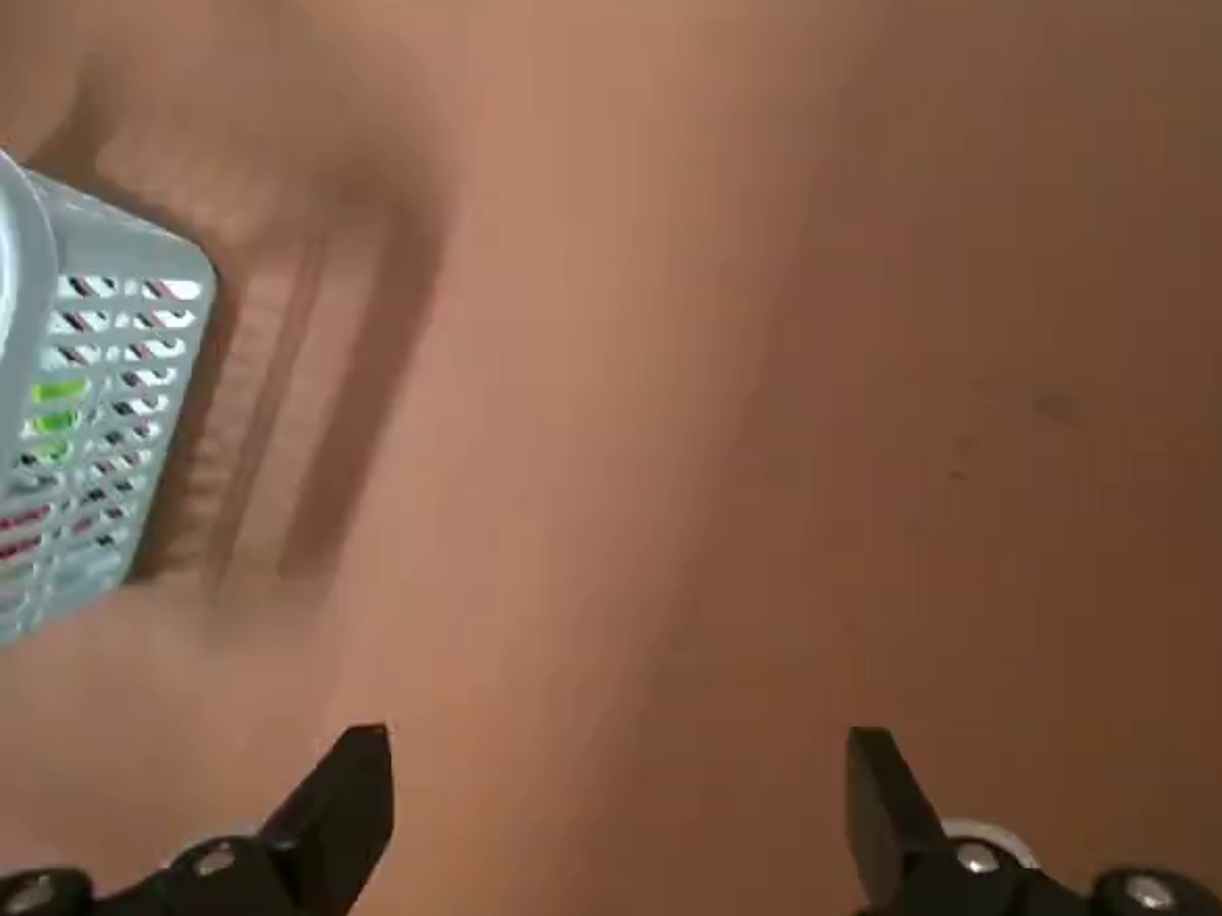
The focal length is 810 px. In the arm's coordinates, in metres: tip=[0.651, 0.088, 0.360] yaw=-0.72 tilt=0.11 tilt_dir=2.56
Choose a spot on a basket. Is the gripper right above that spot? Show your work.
Basket: at (94, 431)
Going straight down, the gripper lands at: (719, 468)
Error right in the image ≈ -0.353 m
Error up in the image ≈ 0.032 m
Image right, in the arm's axes = (cos(yaw), sin(yaw)) = (cos(-0.72), sin(-0.72)) = (0.752, -0.659)
Image up, in the arm's axes = (-sin(yaw), cos(yaw)) = (0.659, 0.752)
Move = error right × image right + error up × image up = -0.353 × (0.752, -0.659) + 0.032 × (0.659, 0.752) = (-0.244, 0.257) m
Goal = tip + move = (0.651, 0.088) + (-0.244, 0.257) = (0.407, 0.345) m
Distance to move = √((-0.244)² + 0.257²) = 0.354 m
Lined up (within 0.02 m)? 0.354 ≥ 0.02, so no
